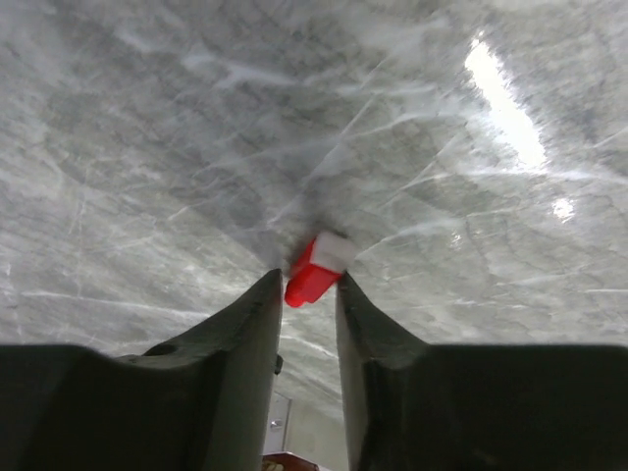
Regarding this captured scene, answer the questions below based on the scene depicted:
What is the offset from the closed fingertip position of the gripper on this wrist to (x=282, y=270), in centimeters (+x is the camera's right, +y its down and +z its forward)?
(-1.0, -0.4, 0.4)

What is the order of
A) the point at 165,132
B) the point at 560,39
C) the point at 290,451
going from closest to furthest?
the point at 560,39 < the point at 165,132 < the point at 290,451

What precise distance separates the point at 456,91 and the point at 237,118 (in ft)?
0.178

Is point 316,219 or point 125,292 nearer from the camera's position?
point 316,219

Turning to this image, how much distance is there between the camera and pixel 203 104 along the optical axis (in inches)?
3.92

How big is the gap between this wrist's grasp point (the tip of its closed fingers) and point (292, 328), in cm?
5.3

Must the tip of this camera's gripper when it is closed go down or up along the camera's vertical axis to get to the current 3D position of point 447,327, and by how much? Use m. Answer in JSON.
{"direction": "down", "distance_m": 0.022}

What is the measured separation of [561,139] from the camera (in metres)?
0.088

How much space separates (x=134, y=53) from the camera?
0.301ft

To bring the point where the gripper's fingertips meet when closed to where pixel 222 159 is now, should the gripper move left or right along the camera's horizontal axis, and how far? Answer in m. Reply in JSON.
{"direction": "left", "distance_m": 0.024}

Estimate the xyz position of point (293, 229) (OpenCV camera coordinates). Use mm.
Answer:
(-9, -1, 132)

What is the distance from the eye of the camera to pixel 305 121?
0.321ft

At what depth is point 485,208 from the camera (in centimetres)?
10.9

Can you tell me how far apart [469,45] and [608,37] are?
2.5 centimetres

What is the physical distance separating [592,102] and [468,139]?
0.026 m

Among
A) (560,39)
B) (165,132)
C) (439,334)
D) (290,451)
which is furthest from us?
(290,451)

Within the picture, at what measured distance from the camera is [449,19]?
0.242ft

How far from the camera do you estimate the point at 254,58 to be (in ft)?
0.287

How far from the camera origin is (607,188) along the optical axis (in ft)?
0.316

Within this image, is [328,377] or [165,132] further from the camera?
[328,377]

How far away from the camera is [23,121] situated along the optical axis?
116 millimetres

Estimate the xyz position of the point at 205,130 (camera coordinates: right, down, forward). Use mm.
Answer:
(-32, -28, 106)

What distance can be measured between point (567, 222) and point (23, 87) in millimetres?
157

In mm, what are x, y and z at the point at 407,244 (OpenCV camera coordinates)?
(28, 4, 127)

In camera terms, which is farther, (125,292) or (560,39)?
(125,292)

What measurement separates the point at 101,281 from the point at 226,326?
0.442 ft

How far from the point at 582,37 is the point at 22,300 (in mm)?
296
